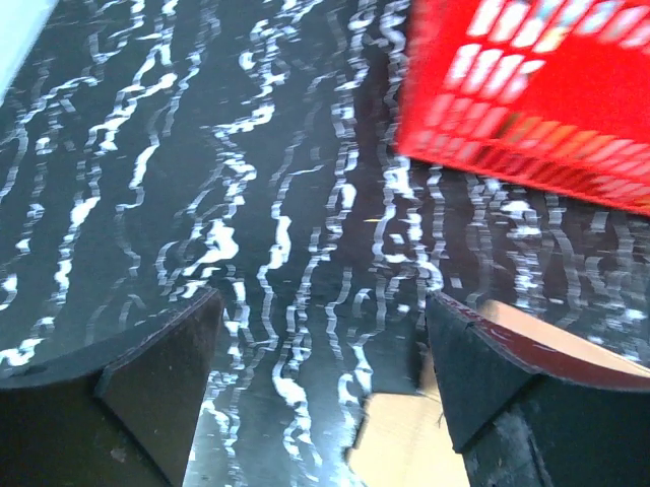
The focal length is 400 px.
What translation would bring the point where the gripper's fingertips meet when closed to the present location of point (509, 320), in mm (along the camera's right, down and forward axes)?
(127, 31, 121)

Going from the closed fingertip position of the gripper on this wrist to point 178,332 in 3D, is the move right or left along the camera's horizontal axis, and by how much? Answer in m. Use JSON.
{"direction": "left", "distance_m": 0.038}

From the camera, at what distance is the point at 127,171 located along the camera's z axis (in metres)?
0.366

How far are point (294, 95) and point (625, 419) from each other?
0.422m

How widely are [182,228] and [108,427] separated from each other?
0.975 ft

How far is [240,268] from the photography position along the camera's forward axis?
13.71 inches

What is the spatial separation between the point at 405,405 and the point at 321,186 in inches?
8.38

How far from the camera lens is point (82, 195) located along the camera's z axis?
35.2 centimetres

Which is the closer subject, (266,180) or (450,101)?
(450,101)

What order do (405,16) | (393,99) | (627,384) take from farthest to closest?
(405,16), (393,99), (627,384)

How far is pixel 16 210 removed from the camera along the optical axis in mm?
339

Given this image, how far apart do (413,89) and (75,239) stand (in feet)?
1.046

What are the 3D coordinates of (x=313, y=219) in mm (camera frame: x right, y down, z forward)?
(-12, -26, 375)

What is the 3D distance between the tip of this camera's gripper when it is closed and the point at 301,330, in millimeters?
195

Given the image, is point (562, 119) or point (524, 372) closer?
point (524, 372)

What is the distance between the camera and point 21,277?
0.320 m

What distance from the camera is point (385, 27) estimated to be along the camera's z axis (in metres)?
0.480

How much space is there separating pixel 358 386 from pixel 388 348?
1.63 inches

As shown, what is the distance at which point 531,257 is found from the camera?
393 mm

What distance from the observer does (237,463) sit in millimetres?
294

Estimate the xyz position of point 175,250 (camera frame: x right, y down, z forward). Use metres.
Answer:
(-0.132, 0.003, 0.346)

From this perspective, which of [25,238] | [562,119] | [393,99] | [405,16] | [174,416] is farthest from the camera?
[405,16]

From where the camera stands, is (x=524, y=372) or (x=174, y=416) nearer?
(x=524, y=372)

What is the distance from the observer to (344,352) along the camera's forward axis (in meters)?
0.334

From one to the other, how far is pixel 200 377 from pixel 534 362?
0.318ft

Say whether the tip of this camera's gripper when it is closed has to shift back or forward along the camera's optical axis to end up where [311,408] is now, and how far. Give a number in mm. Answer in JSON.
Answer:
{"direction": "forward", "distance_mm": 166}

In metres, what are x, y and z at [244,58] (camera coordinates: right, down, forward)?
(-0.090, -0.208, 0.433)
